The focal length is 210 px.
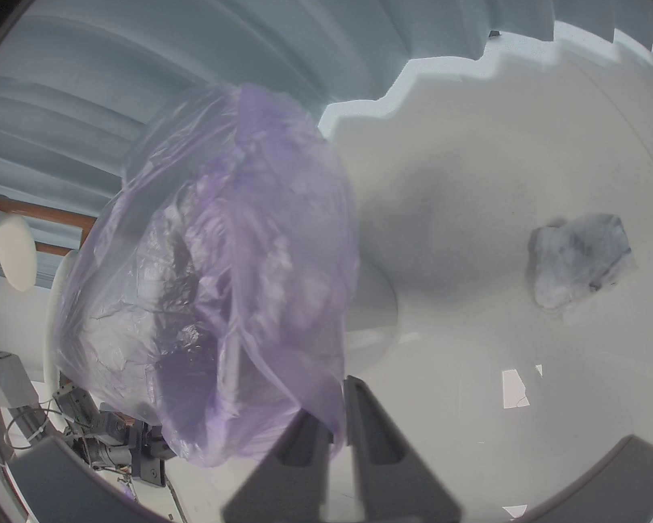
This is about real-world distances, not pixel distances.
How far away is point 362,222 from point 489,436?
0.35 meters

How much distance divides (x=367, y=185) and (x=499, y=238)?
21.9 cm

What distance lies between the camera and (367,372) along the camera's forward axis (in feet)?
0.89

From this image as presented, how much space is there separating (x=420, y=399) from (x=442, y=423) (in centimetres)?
4.2

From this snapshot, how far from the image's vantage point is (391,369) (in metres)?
0.25

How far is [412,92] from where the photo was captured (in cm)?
31.8

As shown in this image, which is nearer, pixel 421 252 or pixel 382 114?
pixel 421 252

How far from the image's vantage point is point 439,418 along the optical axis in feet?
0.63

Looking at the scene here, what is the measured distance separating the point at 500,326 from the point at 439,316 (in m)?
0.07

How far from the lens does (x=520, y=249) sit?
0.18 metres

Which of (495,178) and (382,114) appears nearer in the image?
(495,178)

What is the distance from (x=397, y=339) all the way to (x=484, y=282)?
13.3 cm

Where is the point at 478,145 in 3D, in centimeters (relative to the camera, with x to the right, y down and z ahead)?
(21.0, -16.9, 23.1)

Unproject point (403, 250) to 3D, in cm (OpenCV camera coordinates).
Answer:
(10.7, -1.6, 27.9)

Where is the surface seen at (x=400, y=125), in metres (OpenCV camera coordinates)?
(0.126, -0.242, 0.321)

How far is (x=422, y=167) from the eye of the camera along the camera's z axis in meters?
0.28

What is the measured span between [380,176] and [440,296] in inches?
8.33

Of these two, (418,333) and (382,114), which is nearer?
(418,333)

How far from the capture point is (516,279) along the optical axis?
0.590ft

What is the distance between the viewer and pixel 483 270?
0.676 ft

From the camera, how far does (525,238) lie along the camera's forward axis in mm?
179
